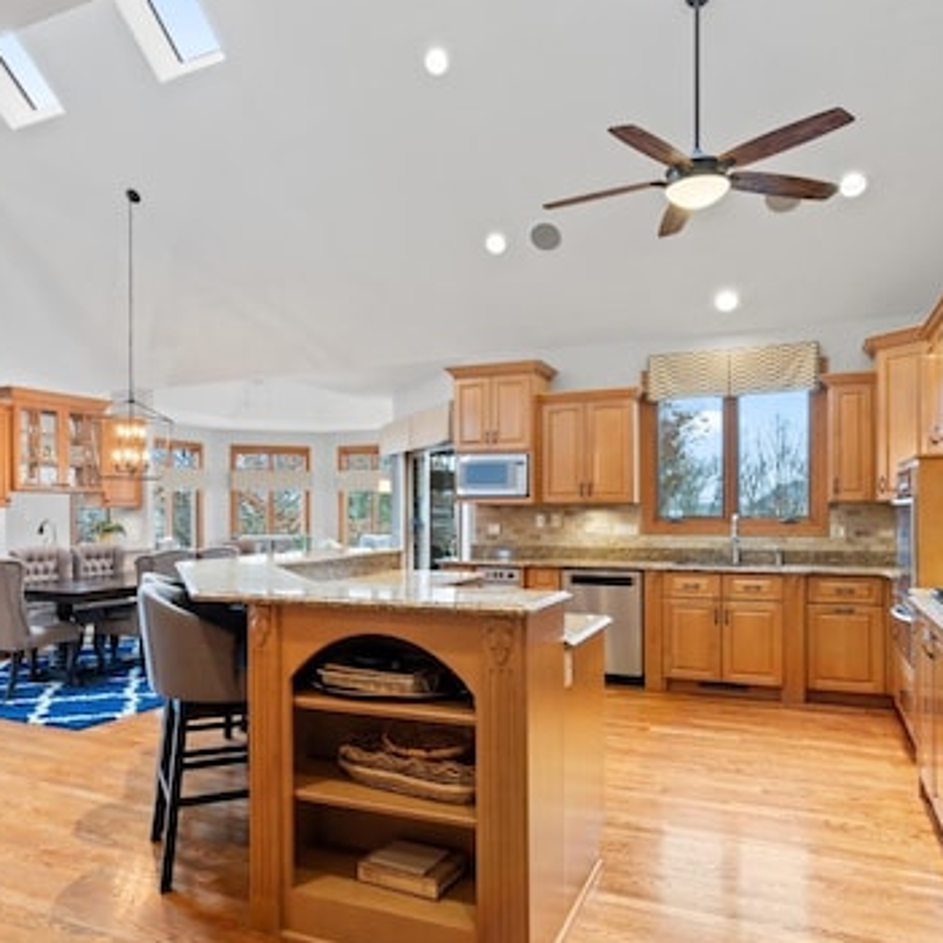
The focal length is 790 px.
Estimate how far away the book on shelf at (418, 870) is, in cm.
239.6
